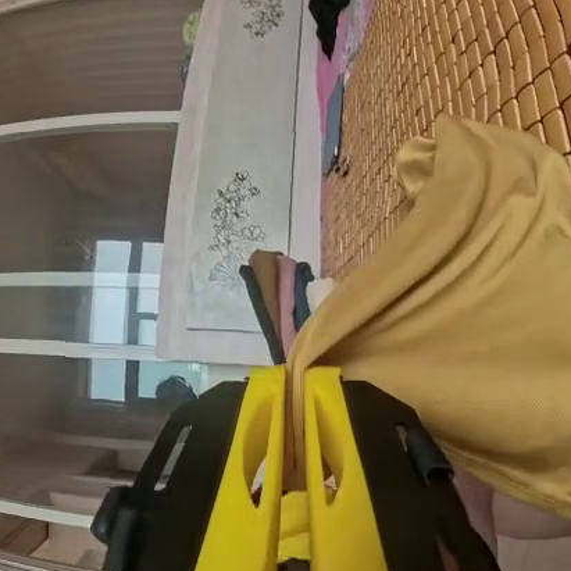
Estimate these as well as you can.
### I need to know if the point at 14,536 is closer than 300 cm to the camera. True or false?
True.

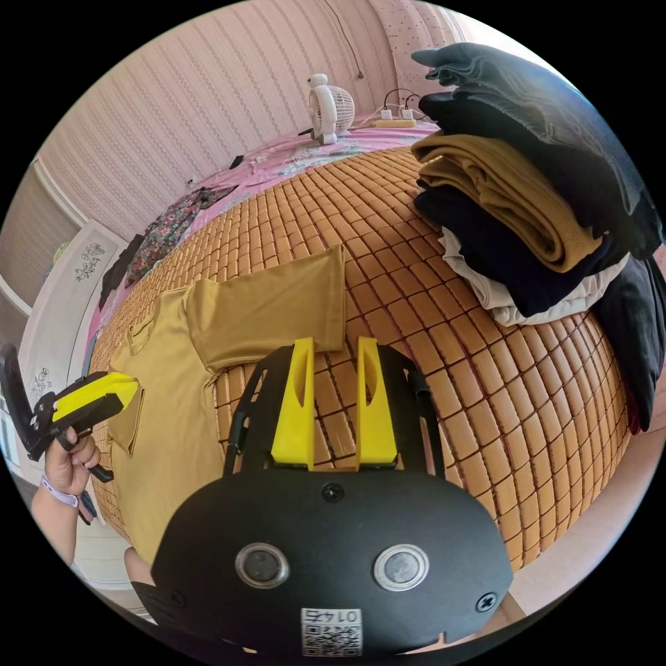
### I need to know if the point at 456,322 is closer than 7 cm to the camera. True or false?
False.

